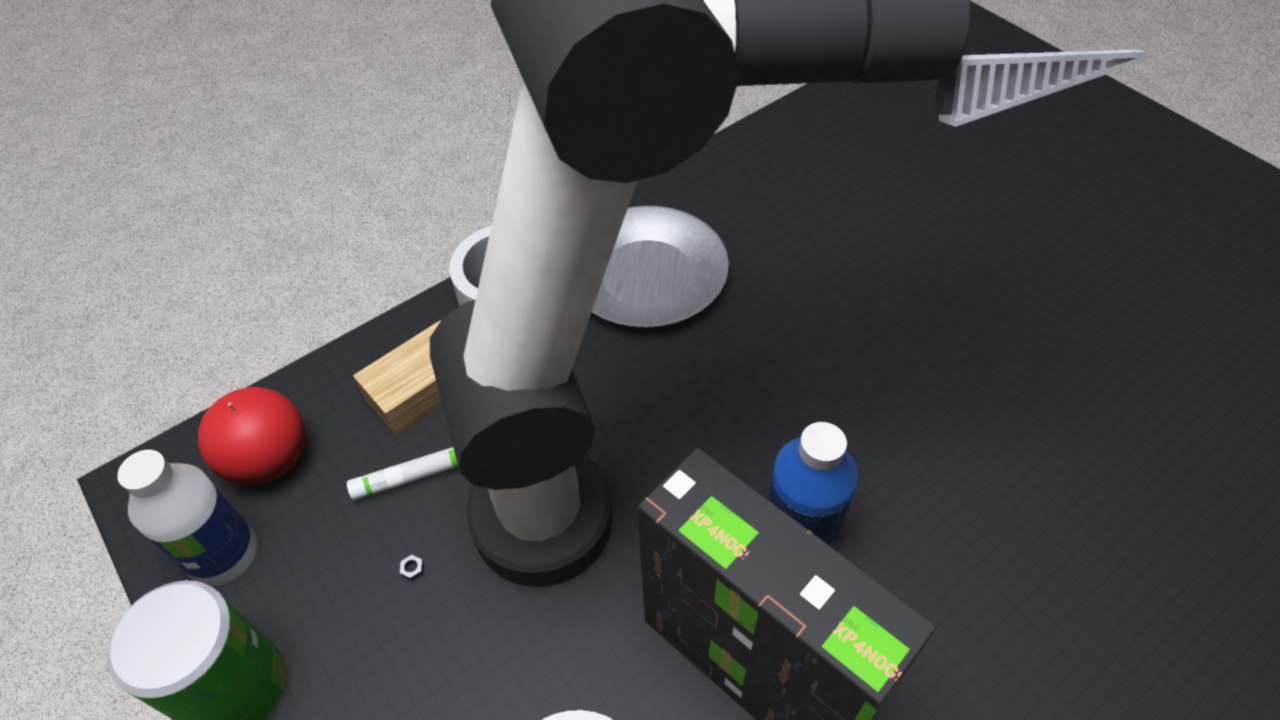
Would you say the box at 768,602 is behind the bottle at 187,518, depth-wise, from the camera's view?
no
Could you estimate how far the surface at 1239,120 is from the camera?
around 212 cm
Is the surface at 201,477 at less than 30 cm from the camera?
no
